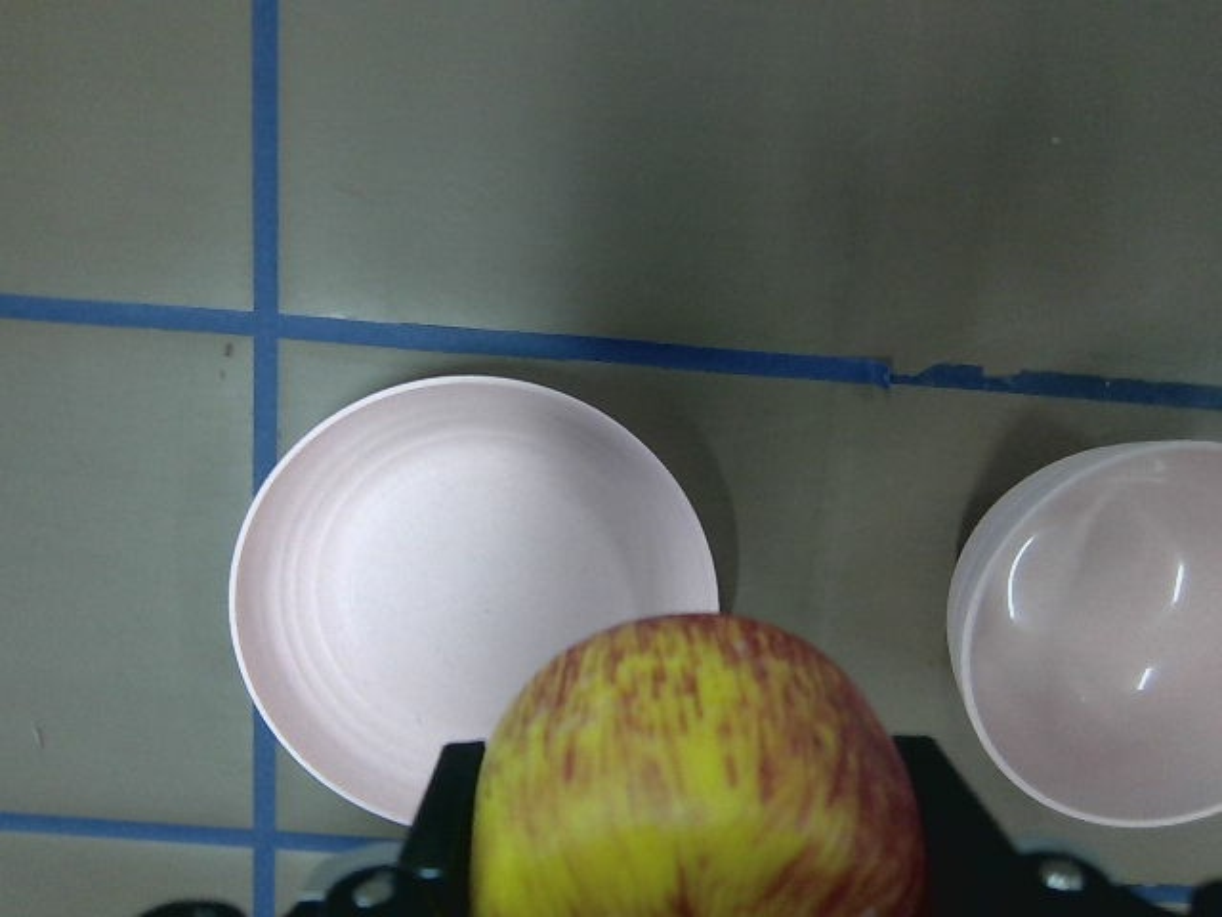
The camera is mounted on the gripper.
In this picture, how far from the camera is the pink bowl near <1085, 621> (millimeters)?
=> 393 mm
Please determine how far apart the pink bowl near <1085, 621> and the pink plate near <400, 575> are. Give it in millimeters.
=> 304 mm
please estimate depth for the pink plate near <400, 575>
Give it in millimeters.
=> 382 mm
